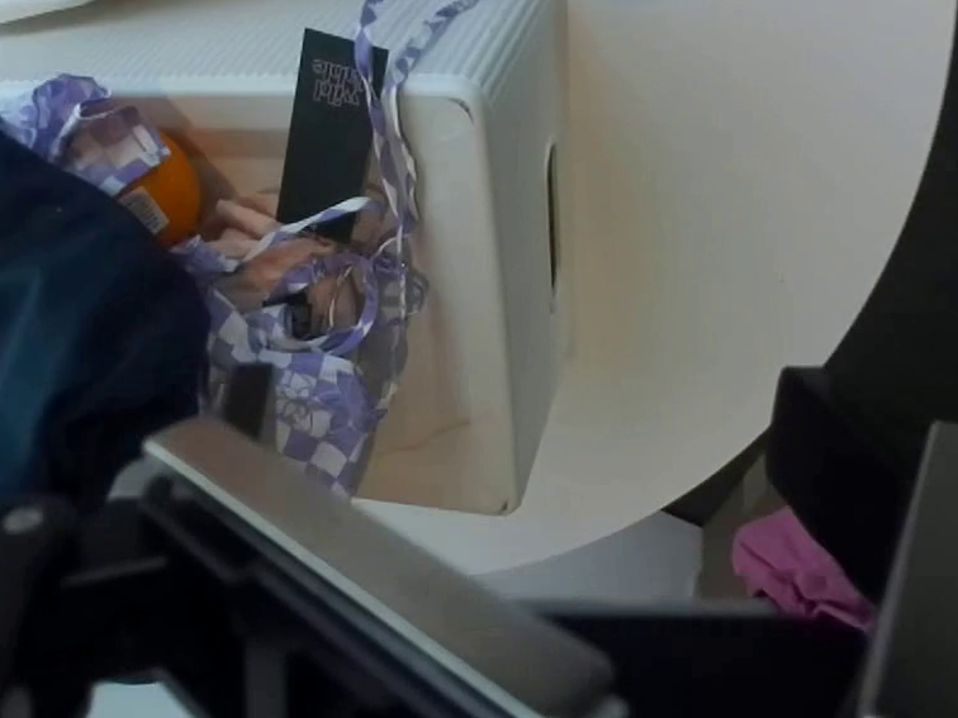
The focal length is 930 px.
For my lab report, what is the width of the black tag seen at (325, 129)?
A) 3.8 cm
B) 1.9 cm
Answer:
A
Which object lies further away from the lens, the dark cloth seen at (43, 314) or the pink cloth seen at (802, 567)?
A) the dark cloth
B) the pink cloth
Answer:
B
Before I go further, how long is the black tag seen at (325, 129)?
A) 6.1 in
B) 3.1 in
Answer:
B
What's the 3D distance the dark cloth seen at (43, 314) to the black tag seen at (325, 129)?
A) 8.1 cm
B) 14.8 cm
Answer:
B
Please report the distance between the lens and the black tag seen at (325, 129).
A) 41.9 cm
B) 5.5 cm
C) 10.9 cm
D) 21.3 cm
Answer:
A
